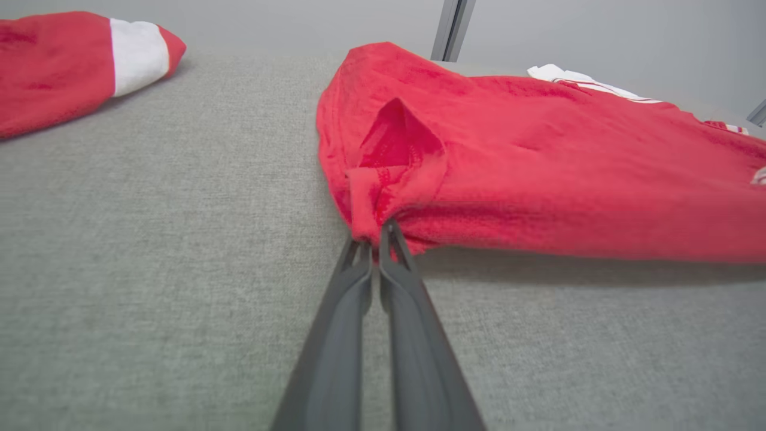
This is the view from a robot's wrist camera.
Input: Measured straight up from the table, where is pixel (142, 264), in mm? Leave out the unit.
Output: 0
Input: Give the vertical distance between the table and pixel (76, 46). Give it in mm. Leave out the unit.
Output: 22
